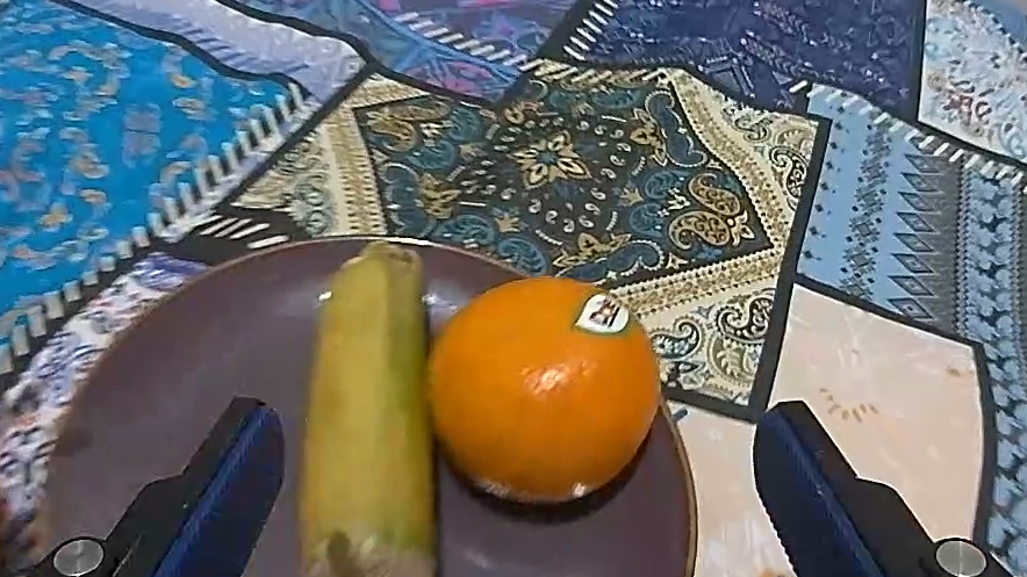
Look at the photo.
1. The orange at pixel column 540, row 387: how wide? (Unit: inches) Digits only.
2.5
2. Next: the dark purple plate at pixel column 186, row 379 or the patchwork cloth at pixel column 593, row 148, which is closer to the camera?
dark purple plate
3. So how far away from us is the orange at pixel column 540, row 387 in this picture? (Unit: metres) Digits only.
0.184
